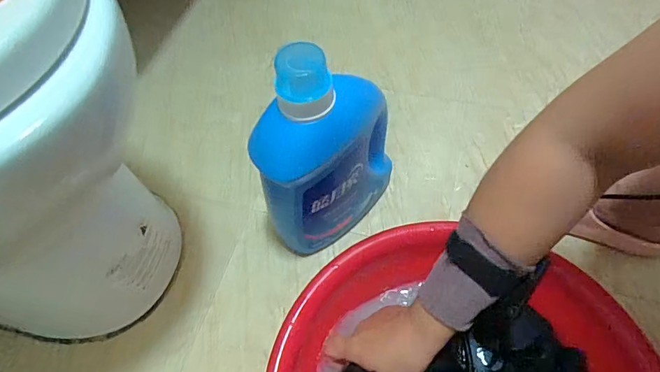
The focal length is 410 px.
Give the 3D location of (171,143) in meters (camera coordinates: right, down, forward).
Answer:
(-0.270, -0.072, 0.708)

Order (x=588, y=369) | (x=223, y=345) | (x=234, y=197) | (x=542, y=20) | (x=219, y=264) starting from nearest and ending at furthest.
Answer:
(x=588, y=369)
(x=223, y=345)
(x=219, y=264)
(x=234, y=197)
(x=542, y=20)

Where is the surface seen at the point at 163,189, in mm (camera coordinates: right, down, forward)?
(-267, 5, 664)

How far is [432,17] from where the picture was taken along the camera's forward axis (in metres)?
0.828

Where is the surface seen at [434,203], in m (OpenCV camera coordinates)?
(0.159, 0.026, 0.630)

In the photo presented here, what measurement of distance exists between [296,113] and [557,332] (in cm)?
36.8

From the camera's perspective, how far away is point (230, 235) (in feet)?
2.042

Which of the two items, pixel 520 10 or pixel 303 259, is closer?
pixel 303 259

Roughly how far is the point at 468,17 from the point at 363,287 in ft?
2.004

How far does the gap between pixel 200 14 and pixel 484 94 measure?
2.042ft

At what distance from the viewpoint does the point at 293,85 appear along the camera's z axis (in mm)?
395

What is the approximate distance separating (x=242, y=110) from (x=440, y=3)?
45.4 cm

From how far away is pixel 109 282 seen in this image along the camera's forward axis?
1.648 ft

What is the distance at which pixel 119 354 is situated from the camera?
0.538 m

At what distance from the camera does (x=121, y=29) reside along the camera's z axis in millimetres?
313

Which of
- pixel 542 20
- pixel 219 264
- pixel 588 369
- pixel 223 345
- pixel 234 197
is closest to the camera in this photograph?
pixel 588 369

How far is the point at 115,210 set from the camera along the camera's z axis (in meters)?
0.501

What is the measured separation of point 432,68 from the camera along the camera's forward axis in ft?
2.526

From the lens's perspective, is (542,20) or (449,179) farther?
(542,20)

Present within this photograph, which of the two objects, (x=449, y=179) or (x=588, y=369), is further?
(x=449, y=179)

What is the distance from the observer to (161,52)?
80.2cm

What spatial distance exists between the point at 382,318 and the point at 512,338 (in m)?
0.156

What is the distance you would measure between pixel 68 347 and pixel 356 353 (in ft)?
1.288
